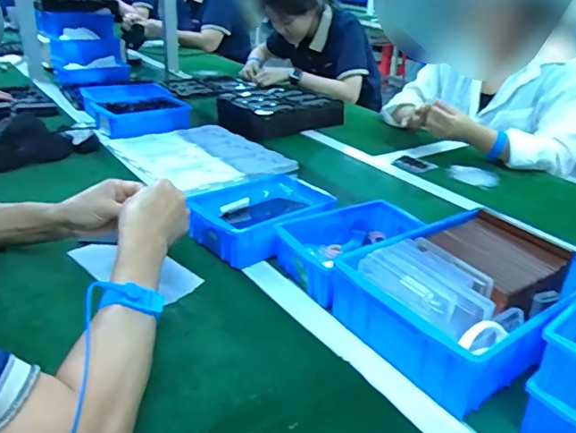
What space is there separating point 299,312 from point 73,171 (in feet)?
2.20

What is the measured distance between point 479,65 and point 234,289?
3.522 ft

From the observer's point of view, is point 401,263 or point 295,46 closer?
point 401,263

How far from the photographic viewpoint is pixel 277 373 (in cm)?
52.2

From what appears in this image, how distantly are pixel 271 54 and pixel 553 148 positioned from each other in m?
1.24

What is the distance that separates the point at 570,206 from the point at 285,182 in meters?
0.57

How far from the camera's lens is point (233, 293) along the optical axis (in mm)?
649

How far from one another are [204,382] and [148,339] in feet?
0.29

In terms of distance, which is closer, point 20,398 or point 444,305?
point 20,398

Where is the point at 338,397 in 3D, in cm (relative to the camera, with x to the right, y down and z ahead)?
(5.0, 18.1, 49.4)

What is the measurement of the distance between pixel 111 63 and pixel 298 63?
0.68 meters

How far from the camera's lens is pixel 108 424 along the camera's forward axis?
376 millimetres

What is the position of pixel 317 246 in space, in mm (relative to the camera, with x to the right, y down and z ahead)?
(43, 44, 724)

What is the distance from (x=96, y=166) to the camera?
1088 millimetres

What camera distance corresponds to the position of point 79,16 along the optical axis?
178.4 centimetres

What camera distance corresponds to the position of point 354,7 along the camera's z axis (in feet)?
5.50

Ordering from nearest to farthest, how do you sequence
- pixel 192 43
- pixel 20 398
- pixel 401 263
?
1. pixel 20 398
2. pixel 401 263
3. pixel 192 43

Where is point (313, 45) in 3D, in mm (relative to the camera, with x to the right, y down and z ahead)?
(92, -621, 1800)

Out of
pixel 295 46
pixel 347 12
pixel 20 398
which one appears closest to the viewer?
pixel 20 398

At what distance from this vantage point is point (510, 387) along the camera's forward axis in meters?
0.54

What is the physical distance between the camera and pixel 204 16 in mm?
2662

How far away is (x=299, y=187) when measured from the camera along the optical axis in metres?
0.85

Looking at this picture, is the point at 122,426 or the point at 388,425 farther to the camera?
the point at 388,425
